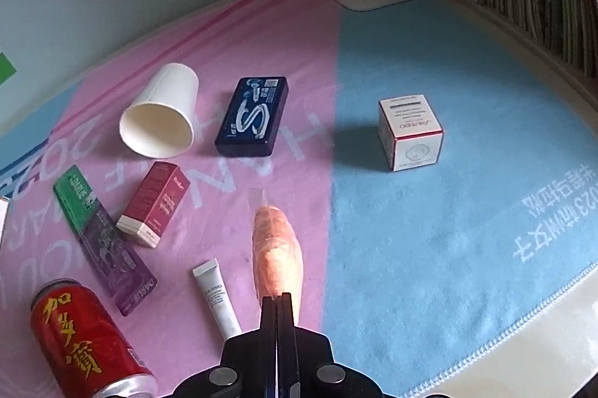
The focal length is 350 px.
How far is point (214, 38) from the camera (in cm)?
43.4
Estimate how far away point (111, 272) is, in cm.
27.5
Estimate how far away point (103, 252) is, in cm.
29.0
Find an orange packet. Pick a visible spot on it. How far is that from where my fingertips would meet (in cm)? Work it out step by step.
Where the fingertips would meet: pixel (279, 317), depth ~ 12.9 cm
Orange packet: pixel (276, 253), depth ~ 12.6 cm
Ahead = object depth - fingertip depth = 12.6 - 12.9 = -0.3 cm
Right of the fingertips ~ -0.1 cm
Down from the fingertips ~ -2.5 cm
Straight-line distance = sqrt(ahead**2 + right**2 + down**2) = sqrt((-0.3)**2 + (-0.1)**2 + (-2.5)**2) = 2.5 cm
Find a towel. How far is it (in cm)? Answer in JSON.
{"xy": [470, 248], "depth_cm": 22.3}
